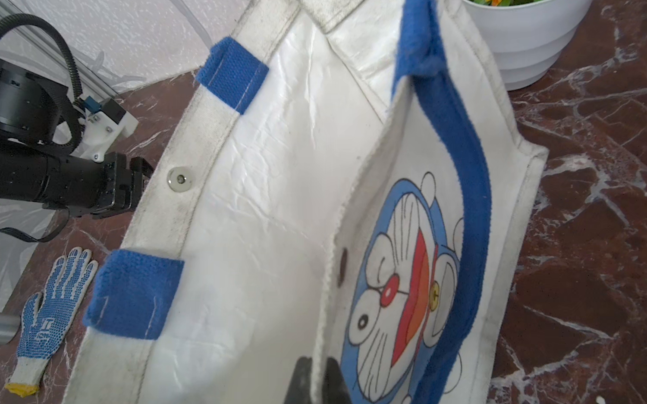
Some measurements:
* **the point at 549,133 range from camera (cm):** 32
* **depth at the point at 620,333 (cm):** 24
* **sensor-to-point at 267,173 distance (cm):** 22
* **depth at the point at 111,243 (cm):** 51
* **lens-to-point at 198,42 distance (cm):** 66
